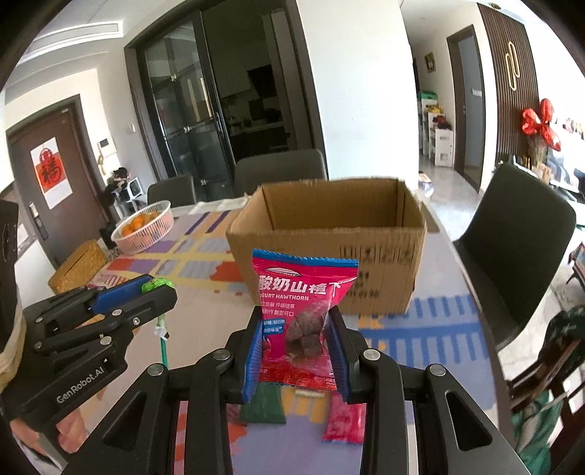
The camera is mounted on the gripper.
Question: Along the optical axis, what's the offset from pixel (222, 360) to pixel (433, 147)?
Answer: by 2.66 m

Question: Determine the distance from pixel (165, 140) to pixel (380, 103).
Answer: Close to 1.76 m.

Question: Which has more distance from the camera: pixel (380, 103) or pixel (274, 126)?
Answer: Pixel (274, 126) is further.

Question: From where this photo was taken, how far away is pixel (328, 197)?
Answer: That's 0.35 m.

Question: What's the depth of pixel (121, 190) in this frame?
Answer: 1.64 m from the camera.

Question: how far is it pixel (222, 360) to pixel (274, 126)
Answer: About 3.58 m.

